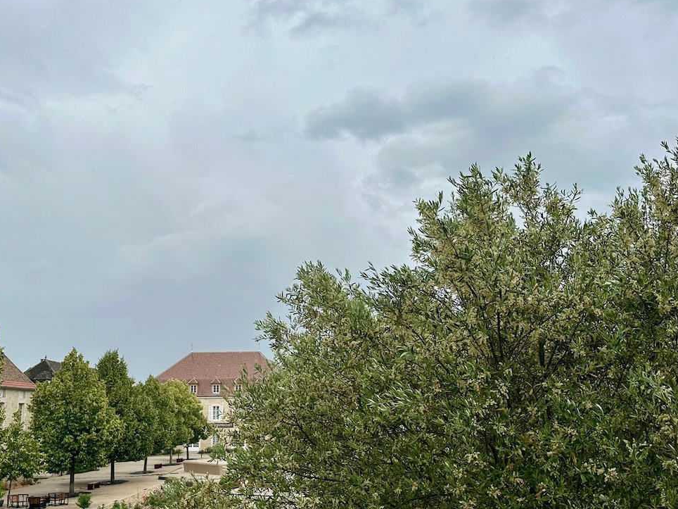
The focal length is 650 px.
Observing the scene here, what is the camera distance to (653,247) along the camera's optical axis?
20.5ft

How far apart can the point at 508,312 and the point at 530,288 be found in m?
0.28

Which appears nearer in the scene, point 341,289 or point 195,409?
point 341,289

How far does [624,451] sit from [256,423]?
12.7 feet

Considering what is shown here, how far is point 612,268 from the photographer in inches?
248

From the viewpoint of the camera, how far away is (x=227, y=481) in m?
7.71

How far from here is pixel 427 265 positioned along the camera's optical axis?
698 centimetres

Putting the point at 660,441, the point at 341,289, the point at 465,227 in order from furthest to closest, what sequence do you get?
the point at 341,289
the point at 465,227
the point at 660,441

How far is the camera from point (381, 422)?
6.08m

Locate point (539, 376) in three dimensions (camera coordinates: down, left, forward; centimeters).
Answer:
(114, -184, 630)

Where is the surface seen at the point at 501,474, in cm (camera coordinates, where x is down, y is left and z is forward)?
(182, -133, 558)

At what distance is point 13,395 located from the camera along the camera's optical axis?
3700 cm

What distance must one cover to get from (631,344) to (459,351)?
147 centimetres

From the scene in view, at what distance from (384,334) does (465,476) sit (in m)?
1.84

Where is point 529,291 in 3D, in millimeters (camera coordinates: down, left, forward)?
(312, -1586, 5735)

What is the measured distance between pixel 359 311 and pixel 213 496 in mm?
2920

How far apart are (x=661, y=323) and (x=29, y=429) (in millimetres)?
32370

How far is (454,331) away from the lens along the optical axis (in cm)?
592

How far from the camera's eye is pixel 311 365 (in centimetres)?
745

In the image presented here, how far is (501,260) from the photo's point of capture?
5.87 m

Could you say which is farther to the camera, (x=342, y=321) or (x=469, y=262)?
(x=342, y=321)

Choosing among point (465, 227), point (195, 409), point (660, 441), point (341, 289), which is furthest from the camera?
point (195, 409)

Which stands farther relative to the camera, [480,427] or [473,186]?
[473,186]
